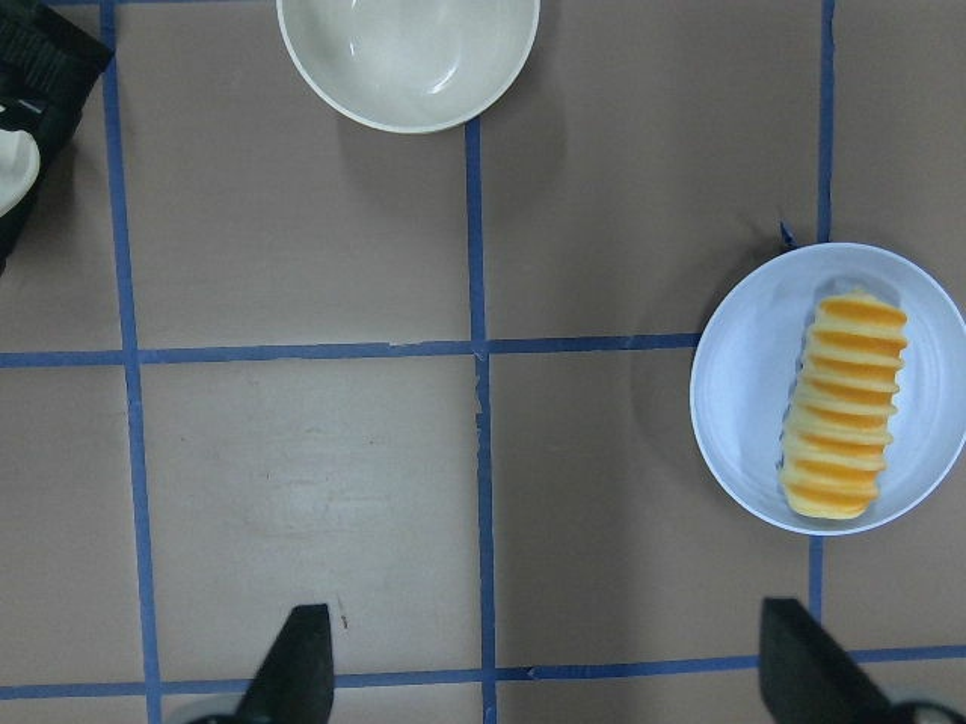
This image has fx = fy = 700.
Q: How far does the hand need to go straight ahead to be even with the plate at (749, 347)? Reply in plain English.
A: The approach depth from the fingertips to the plate at (749, 347) is about 33.9cm.
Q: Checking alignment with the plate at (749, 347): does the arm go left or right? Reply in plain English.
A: In the photo, the plate at (749, 347) is found to the right of the gripper.
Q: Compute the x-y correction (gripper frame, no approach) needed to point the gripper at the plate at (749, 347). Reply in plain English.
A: To line the gripper up with the plate at (749, 347) in its own frame, it should move 16.9cm right and 3.2cm up.
